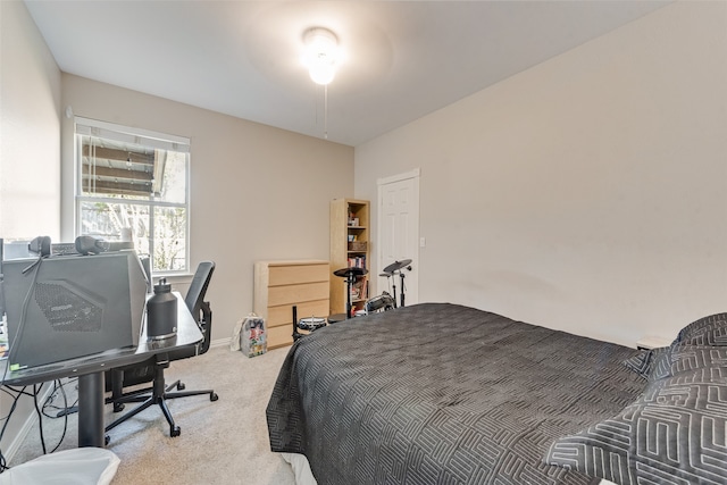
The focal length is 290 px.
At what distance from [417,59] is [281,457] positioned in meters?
2.89

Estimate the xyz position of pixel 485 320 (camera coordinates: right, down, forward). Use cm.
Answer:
(78, 50, 187)

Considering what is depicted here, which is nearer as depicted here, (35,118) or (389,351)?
(389,351)

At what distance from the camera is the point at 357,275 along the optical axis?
2887mm

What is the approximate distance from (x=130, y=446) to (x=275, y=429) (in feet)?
3.28

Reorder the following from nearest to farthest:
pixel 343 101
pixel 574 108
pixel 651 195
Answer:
pixel 651 195
pixel 574 108
pixel 343 101

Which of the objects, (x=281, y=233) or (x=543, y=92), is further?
(x=281, y=233)

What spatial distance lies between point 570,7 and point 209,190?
3.45m

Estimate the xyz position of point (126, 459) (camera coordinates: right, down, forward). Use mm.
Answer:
(-1285, 1177, 1581)

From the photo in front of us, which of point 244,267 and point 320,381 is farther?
point 244,267

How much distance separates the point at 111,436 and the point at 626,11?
411cm

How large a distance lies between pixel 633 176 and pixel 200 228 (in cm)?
381

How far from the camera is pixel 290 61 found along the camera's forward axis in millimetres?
2334

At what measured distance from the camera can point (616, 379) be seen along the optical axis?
43.1 inches

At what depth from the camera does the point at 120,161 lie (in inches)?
114

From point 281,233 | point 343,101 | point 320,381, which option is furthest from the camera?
point 281,233

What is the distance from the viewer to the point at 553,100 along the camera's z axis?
230 centimetres

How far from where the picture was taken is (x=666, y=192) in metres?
1.80

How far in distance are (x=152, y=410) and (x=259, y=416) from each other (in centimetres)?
76

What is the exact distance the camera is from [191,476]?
1.47 meters

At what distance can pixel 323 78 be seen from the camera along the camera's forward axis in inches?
87.4

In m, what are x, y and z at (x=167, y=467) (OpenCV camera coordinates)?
(-1.03, 1.18, 1.53)

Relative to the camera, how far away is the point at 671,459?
47 centimetres
